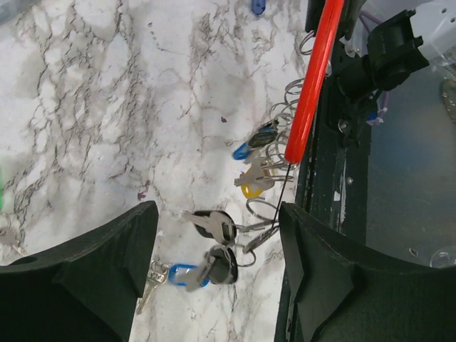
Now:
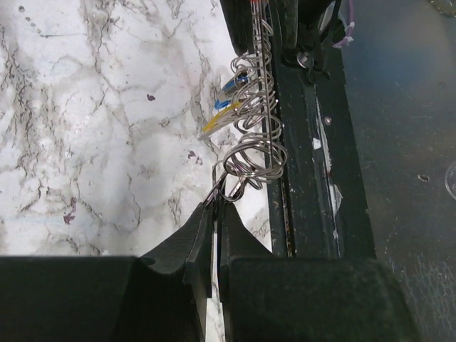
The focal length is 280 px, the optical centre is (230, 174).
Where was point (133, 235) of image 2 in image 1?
[184, 225]
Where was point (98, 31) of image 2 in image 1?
[198, 57]
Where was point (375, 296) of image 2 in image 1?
on the gripper
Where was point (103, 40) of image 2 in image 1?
[200, 65]
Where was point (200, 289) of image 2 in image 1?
on the gripper
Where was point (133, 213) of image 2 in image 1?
[188, 207]
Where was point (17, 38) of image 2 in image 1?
[141, 45]
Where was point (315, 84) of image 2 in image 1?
[346, 148]
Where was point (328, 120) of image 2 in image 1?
[350, 181]
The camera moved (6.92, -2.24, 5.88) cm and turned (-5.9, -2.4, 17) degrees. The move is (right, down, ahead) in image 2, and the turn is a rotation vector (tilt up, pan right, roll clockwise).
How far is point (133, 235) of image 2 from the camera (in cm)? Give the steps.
Same point in image 1: (184, 225)
Lens distortion: small
Without the rotation = (184, 225) rotated by (5.9, 2.4, -17) degrees = (209, 205)
Disparity in x = 209 − 133 = 76 px
Pixels from centre = 209 − 230 = -21 px
Depth = (focal length × move right − pixels from centre × move ahead) / disparity = (280 × 6.92 − (-21) × 5.88) / 76 = (1937.6 − (-123.48)) / 76 = 2061.08 / 76 = 27.1 cm
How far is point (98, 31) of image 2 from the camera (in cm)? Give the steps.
Same point in image 1: (198, 57)
Lens distortion: small
Without the rotation = (198, 57) rotated by (5.9, 2.4, -17) degrees = (170, 36)
Disparity in x = 170 − 98 = 72 px
Pixels from centre = 170 − 230 = -60 px
Depth = (focal length × move right − pixels from centre × move ahead) / disparity = (280 × 6.92 − (-60) × 5.88) / 72 = (1937.6 − (-352.8)) / 72 = 2290.4 / 72 = 31.8 cm
